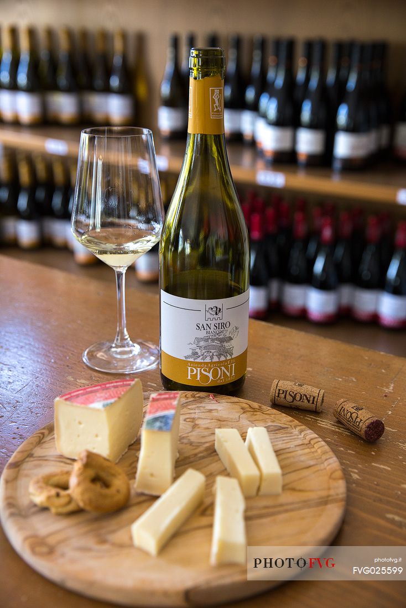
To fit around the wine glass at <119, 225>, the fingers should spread 3.2 inches.
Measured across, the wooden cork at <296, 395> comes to 0.9 inches.
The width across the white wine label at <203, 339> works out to 3.7 inches.
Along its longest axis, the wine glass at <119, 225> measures 8.5 inches.
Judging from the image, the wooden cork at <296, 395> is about 1.8 inches long.
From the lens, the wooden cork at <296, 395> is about 31.7 inches away.
